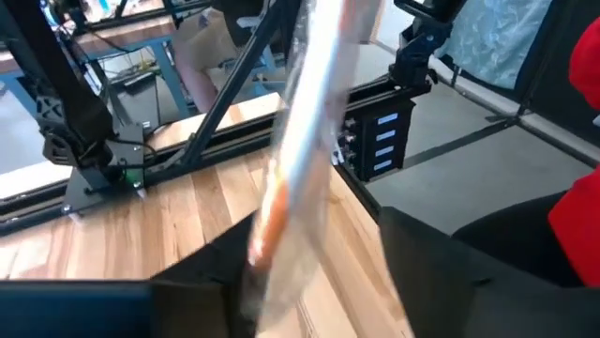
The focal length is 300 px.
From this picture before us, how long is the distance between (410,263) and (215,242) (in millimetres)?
53

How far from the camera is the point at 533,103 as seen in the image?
1.79m

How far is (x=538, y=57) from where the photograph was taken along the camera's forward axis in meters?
1.69

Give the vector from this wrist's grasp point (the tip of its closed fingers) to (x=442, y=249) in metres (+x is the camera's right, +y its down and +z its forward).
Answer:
(0.024, -0.001, -0.037)

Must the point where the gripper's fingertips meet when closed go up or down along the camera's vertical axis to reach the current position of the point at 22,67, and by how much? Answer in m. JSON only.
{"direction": "up", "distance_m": 0.144}

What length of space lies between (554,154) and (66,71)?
203.0 cm

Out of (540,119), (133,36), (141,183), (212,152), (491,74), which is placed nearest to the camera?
(141,183)

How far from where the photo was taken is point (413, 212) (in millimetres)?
1421

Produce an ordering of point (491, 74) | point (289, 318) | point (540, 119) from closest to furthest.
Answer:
point (289, 318), point (540, 119), point (491, 74)

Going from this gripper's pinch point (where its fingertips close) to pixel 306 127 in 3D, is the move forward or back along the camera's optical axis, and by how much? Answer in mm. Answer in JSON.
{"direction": "back", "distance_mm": 32}

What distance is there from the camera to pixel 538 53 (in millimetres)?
1680

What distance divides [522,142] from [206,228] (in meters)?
1.87

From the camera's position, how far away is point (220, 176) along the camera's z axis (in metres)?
0.52

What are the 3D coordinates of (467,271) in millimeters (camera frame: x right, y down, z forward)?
(34, 21, 62)

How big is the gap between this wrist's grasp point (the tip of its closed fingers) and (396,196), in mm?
1467

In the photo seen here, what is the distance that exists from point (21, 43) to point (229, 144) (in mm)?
300

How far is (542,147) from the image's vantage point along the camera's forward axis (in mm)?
1630

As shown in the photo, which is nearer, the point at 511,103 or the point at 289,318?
the point at 289,318

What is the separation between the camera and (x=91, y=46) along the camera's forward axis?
1.22 metres

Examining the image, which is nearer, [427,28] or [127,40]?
[427,28]

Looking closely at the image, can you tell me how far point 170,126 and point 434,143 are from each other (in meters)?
1.54

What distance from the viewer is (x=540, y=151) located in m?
1.61

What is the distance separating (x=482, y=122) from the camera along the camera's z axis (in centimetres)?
185.5

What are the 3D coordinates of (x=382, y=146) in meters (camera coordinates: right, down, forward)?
(0.175, -0.054, 0.664)

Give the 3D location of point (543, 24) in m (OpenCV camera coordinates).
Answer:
(1.300, -0.788, 1.617)

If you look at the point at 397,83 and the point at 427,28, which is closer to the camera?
the point at 427,28

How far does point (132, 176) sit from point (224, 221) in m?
0.19
